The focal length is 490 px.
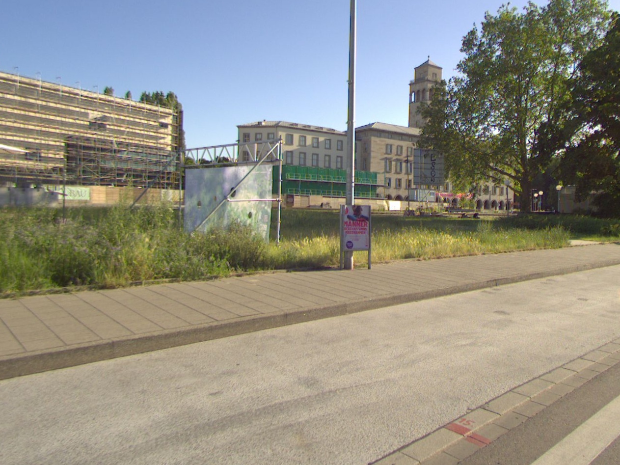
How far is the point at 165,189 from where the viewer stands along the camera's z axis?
11.0 metres

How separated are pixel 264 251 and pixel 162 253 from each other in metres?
1.98

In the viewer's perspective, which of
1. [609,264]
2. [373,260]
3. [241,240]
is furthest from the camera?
[609,264]

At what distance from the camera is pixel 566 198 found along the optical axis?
2307 inches

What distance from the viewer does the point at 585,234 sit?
72.5 ft

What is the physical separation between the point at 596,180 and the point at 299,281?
3239cm

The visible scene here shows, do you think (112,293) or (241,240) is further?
(241,240)

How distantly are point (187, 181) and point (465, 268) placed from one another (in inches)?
372

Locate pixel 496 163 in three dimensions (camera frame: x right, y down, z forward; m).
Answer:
(18.40, -6.51, 46.39)

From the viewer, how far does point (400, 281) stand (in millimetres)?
8255

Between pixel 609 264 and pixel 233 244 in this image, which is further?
pixel 609 264

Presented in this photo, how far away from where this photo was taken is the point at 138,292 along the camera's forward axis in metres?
6.72

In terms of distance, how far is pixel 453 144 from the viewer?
4717 centimetres

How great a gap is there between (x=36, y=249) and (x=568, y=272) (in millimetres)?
10601

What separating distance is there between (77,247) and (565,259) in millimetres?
11122

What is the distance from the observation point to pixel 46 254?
7520 mm

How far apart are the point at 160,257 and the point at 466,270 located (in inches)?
229

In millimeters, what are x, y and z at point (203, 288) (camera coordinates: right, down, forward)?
(-1475, 763, 7093)

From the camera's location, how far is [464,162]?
55.9 metres

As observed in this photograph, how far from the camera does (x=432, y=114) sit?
46752mm

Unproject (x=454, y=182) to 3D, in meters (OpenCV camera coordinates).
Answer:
(15.19, -4.99, 49.56)

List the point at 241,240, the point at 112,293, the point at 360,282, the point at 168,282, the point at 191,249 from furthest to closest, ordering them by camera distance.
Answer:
the point at 241,240
the point at 191,249
the point at 360,282
the point at 168,282
the point at 112,293

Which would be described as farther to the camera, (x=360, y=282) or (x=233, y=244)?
(x=233, y=244)
